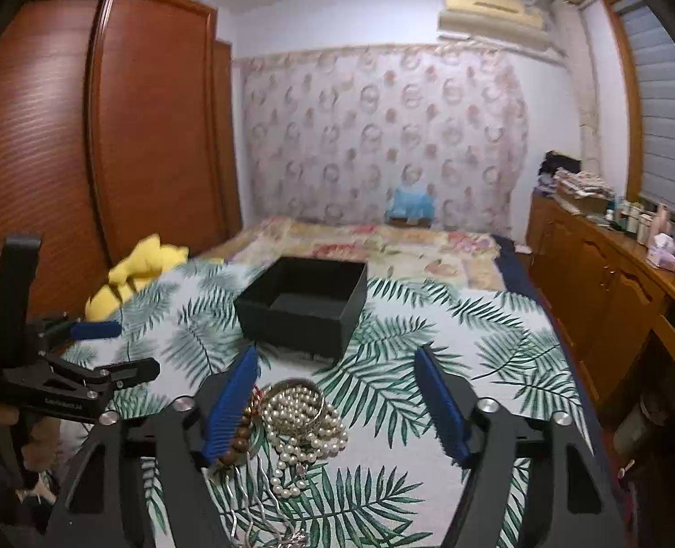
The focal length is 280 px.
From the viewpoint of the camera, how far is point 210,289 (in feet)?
1.431

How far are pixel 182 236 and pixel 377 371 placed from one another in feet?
4.026

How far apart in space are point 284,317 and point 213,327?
0.435ft

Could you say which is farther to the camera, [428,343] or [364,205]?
[364,205]

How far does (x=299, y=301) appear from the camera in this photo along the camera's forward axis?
0.389 metres

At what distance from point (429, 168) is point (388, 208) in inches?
17.87

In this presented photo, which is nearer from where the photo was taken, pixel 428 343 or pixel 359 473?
pixel 359 473

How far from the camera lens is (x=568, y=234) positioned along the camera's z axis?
3.971 ft

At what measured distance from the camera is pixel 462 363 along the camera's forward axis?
26.8 cm

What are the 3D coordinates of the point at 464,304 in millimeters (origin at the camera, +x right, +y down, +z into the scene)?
(180, 43, 364)

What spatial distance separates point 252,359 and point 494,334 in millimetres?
303

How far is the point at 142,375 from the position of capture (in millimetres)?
150

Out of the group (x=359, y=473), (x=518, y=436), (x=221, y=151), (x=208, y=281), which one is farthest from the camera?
(x=221, y=151)

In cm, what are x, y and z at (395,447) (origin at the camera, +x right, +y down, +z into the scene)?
(4.8, 14.2, 19.2)

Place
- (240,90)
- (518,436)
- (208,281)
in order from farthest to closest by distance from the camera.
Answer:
(240,90) → (208,281) → (518,436)

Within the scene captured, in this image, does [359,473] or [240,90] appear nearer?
[359,473]

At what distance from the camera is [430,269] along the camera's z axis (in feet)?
3.581

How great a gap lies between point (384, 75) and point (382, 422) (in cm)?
222.1

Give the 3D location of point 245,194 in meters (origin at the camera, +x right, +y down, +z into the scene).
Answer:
(-0.863, -0.750, 2.432)

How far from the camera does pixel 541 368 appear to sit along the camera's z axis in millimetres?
238

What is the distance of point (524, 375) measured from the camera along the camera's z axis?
237 mm

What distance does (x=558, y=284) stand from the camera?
132.5 cm

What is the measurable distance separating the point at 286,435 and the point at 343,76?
7.503 ft
